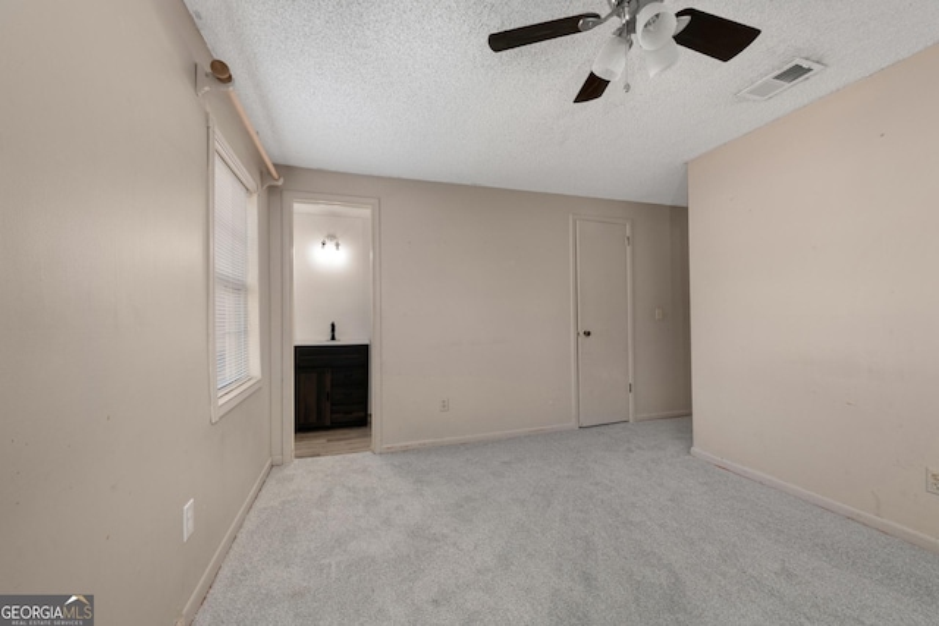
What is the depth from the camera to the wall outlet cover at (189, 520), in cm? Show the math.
Edges: (188, 500), (188, 539)
Physical size across the line of sight ≈ 15.2 cm
Apparent size = 539 − 500 = 39 px
Focal length ≈ 380 px
Distance = focal length × physical size ÷ apparent size = 380 × 15.2 ÷ 39 = 148.1 cm
